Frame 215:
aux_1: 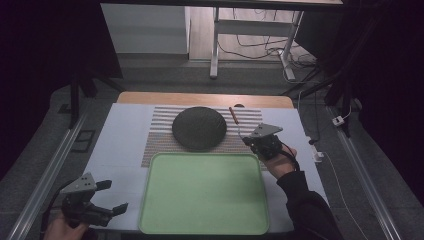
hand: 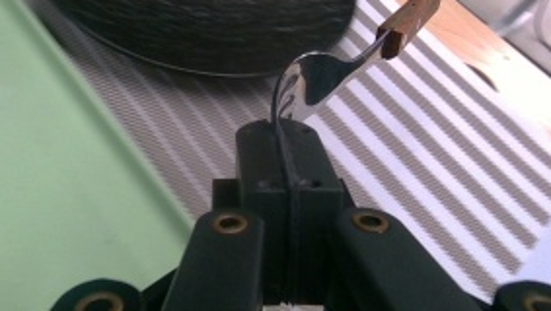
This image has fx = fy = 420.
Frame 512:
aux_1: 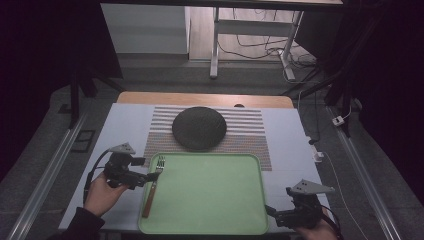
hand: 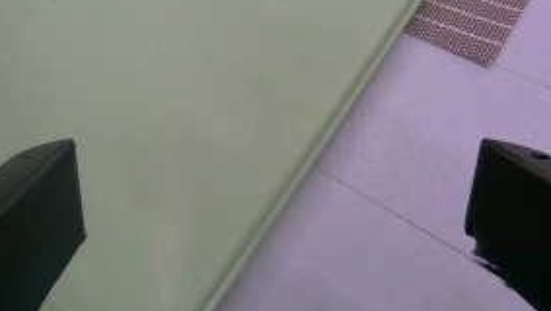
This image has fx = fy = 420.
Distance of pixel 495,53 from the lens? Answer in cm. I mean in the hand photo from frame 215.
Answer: I'd say 34.0cm.
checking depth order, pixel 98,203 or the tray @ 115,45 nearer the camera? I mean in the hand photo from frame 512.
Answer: Pixel 98,203, I think.
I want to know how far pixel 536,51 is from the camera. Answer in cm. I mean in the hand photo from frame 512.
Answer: Close to 21.4cm.
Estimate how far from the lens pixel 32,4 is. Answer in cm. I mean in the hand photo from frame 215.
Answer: It's about 22.8cm away.
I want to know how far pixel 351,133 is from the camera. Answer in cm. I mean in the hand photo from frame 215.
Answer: Estimated at 25.0cm.
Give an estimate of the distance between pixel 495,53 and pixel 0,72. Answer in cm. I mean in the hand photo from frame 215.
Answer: Approximately 34.1cm.
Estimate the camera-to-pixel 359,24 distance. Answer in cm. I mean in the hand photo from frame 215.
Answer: Estimated at 30.1cm.
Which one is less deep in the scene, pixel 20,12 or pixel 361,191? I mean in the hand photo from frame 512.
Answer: Pixel 361,191, by the look of it.
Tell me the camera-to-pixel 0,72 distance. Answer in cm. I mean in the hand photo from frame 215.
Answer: Roughly 19.8cm from the viewpoint.
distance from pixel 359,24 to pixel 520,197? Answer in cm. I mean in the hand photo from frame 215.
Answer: approx 15.0cm
